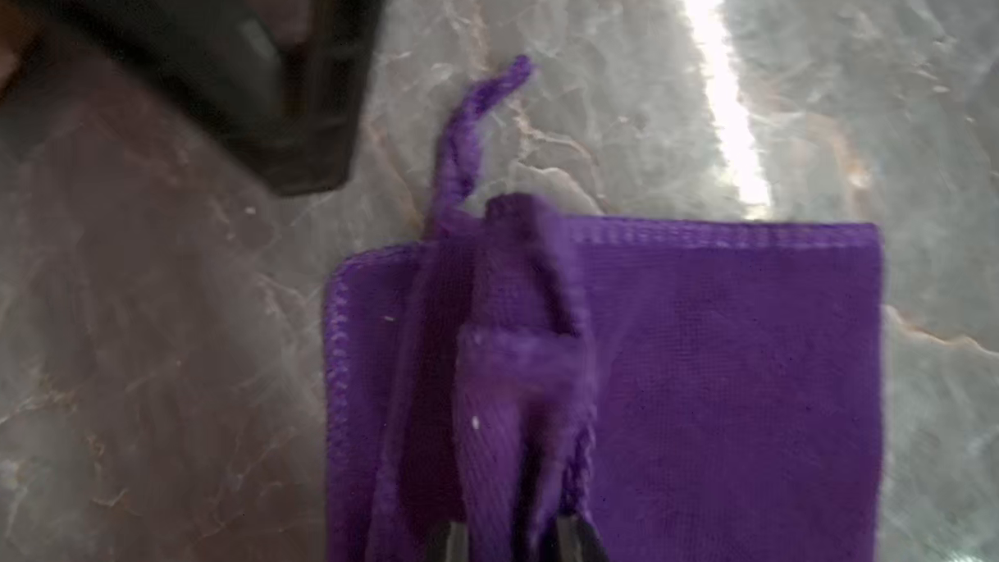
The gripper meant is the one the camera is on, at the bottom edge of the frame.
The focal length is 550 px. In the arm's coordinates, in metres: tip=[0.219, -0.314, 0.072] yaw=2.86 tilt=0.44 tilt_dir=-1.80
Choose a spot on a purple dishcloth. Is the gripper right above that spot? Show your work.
Purple dishcloth: at (711, 326)
Spot straight below the gripper: (515, 510)
Offset right in the picture: about 0.052 m
Offset up in the picture: about 0.024 m
Picture right, in the arm's axes = (cos(yaw), sin(yaw)) = (cos(2.86), sin(2.86)) = (-0.961, 0.278)
Picture up, in the arm's axes = (-sin(yaw), cos(yaw)) = (-0.278, -0.961)
Move = offset right * picture right + offset up * picture up = 0.052 * (-0.961, 0.278) + 0.024 * (-0.278, -0.961) = (-0.057, -0.009) m
Goal = tip + move = (0.219, -0.314) + (-0.057, -0.009) = (0.162, -0.323) m
Length of the move = sqrt((-0.057)^2 + (-0.009)^2) = 0.058 m
Lined up (within 0.02 m)? 0.058 >= 0.02, so no
